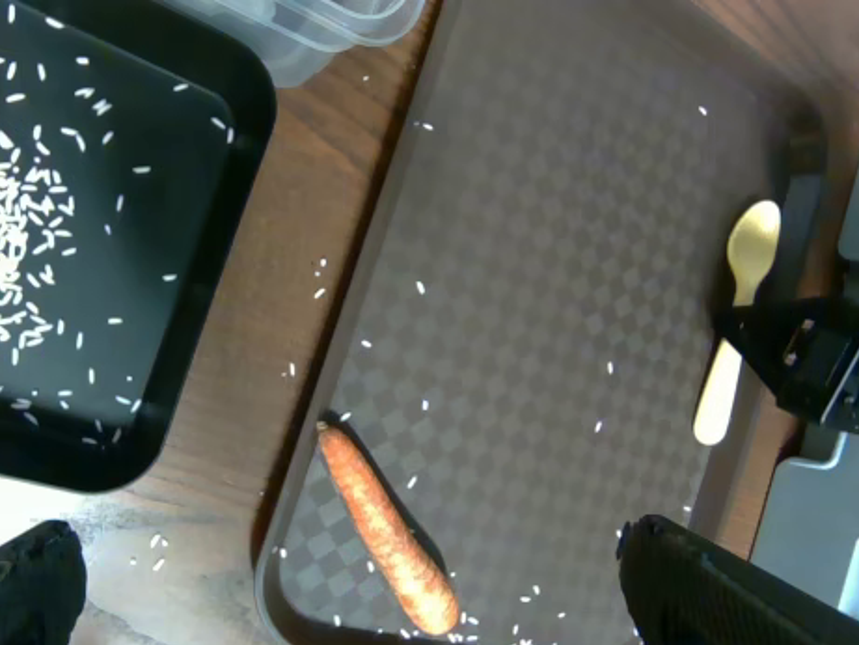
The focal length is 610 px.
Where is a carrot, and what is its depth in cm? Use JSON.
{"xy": [410, 571], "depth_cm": 30.0}
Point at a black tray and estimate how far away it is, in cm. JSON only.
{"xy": [606, 127], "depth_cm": 35.1}
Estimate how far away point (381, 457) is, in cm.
31.5
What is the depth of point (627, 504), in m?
0.378
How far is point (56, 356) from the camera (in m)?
0.257
